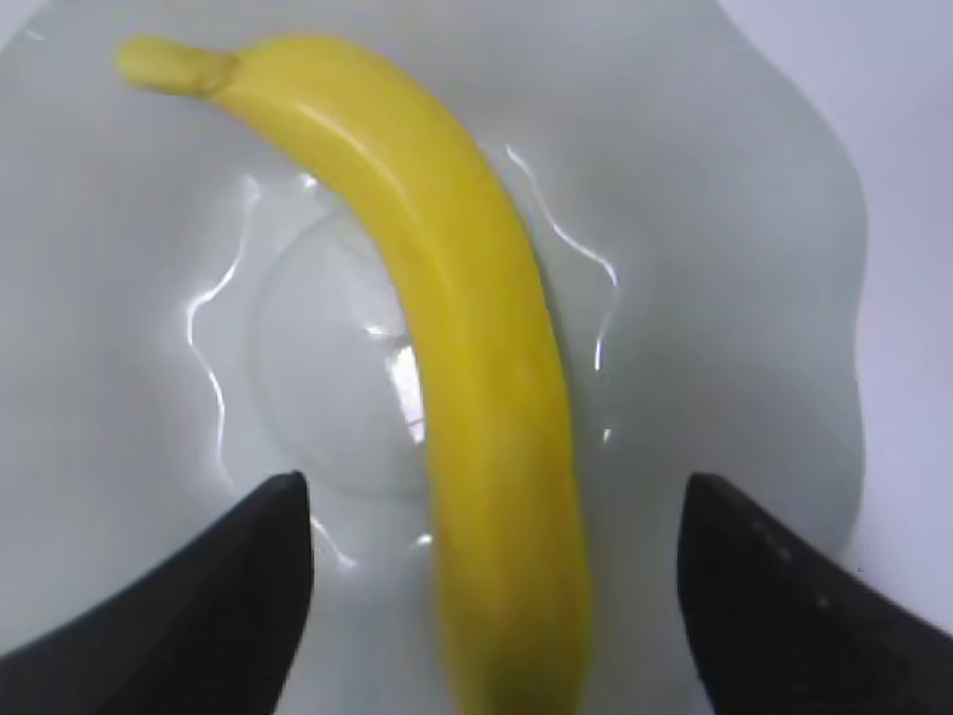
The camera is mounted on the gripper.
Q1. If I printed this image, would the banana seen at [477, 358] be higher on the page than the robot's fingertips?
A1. yes

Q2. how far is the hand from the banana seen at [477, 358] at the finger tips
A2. approx 5.4cm

